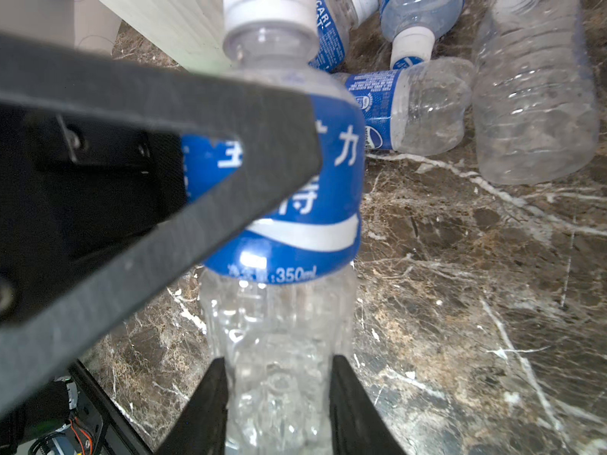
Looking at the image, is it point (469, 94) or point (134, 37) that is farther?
point (134, 37)

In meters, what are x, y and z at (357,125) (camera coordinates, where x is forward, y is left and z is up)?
(0.075, -0.015, 0.028)

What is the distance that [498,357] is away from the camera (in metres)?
0.194

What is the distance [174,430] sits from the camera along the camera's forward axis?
0.060 meters

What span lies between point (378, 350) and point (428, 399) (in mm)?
45

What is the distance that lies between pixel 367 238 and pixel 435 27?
0.550ft

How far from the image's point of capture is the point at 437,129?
17.9 cm

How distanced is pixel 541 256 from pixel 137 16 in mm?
395

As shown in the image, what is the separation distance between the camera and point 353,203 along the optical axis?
77 millimetres

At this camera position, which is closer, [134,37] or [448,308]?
[448,308]

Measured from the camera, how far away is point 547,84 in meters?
0.164

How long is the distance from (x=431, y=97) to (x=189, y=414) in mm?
210

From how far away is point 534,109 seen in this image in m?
0.164

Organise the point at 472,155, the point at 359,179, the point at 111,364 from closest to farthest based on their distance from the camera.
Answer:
1. the point at 359,179
2. the point at 472,155
3. the point at 111,364

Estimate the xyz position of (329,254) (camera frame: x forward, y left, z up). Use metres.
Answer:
(0.074, -0.007, -0.007)

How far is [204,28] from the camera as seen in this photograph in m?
0.248

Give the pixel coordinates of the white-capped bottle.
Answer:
[334,177]

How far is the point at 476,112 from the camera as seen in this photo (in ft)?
0.608
